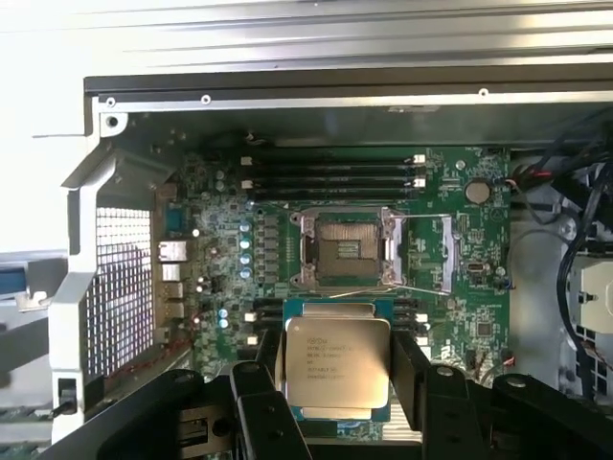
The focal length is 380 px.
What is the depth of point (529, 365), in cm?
34.2
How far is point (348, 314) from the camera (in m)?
0.142
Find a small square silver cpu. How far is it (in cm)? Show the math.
Location: (337, 356)
Edges: (336, 407), (338, 317)
Apparent span = √((338 - 336)² + (407 - 317)²) = 90 px
Physical span ≈ 3.3 cm
Distance from the camera = focal length × physical span / apparent span = 380 × 3.3 / 90 = 13.9 cm
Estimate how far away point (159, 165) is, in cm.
27.0
